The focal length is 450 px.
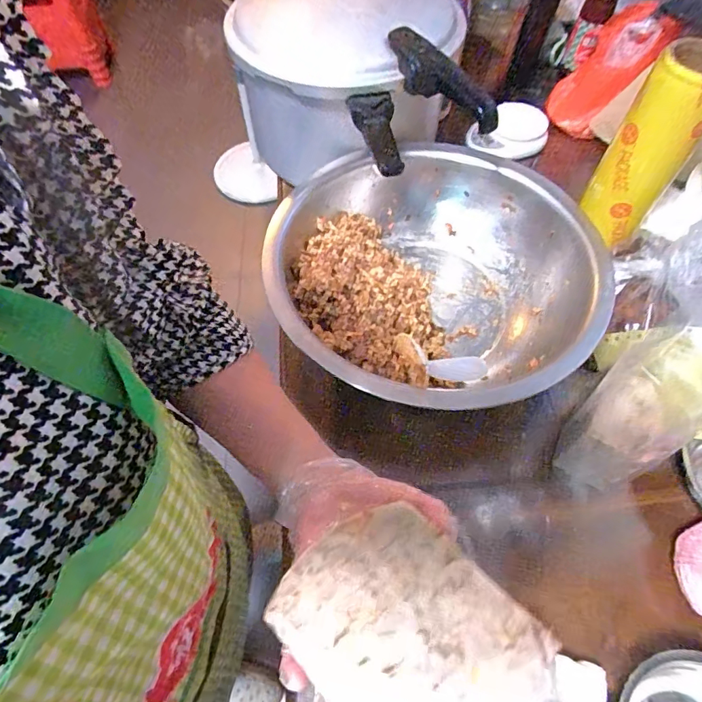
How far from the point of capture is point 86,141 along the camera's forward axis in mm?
229

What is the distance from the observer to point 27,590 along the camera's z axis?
0.157 meters

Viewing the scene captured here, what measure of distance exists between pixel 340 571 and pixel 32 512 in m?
0.172

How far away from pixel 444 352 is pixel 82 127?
47.7 cm

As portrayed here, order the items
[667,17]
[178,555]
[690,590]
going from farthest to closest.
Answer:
[667,17] → [690,590] → [178,555]

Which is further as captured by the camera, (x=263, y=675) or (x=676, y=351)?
(x=263, y=675)

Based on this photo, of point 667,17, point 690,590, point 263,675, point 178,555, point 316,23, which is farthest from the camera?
point 263,675

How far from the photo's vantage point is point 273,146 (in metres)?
0.726

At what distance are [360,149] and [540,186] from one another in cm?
25.7

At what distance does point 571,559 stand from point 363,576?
33.9 cm

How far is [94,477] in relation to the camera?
0.183 metres

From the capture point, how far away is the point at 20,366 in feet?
0.558

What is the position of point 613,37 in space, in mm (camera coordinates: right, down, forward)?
(425, -507, 735)

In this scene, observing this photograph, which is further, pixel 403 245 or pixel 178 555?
pixel 403 245

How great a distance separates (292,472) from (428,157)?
0.517 meters

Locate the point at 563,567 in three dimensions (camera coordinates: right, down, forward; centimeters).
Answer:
(22.8, 23.3, 48.9)

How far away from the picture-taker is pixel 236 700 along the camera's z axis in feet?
3.294

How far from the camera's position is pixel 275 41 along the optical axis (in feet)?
3.007

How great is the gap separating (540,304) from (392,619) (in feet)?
1.579

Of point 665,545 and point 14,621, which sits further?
point 665,545

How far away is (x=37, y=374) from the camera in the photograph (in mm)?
175

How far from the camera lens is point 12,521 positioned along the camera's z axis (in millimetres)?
154

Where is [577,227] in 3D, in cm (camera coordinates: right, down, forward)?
(30.1, -16.5, 60.4)
